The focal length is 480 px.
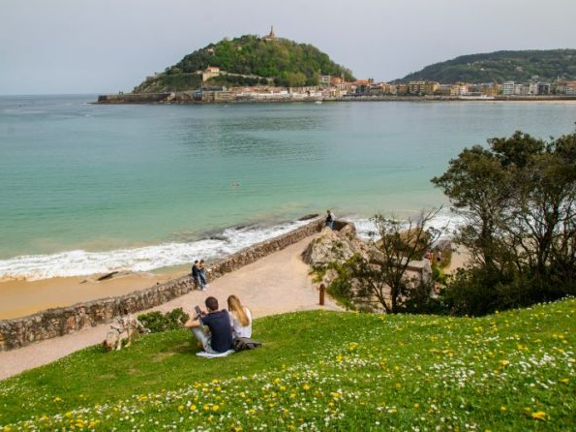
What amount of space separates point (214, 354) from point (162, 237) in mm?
24457

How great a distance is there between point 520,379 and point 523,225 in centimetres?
1315

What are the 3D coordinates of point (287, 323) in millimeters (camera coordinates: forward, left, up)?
(15048, 34, -3381)

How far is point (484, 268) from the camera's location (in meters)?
18.3

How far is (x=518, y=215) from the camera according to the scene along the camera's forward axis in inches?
750

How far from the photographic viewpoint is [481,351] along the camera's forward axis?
9683 millimetres

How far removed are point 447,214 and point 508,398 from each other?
36799 millimetres

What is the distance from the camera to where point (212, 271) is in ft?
80.0

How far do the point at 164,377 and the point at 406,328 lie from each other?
6.34 m

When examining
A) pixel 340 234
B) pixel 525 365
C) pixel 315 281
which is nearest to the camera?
pixel 525 365

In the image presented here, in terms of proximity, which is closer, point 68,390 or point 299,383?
point 299,383

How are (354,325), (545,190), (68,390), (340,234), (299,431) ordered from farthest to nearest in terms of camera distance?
(340,234) > (545,190) > (354,325) > (68,390) > (299,431)

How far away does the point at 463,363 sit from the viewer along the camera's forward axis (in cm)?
887

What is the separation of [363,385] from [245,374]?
3.05 metres

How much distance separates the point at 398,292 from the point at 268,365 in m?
10.1

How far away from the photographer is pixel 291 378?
891cm

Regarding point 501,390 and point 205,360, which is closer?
point 501,390

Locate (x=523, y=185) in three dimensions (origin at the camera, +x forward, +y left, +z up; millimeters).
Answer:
(18735, -9161, 1186)

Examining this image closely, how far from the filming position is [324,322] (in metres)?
14.7

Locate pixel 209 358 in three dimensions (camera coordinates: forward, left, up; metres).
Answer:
(12.14, 2.01, -3.65)

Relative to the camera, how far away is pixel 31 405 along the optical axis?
10188mm

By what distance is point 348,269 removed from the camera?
2210 centimetres

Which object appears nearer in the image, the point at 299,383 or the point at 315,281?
the point at 299,383
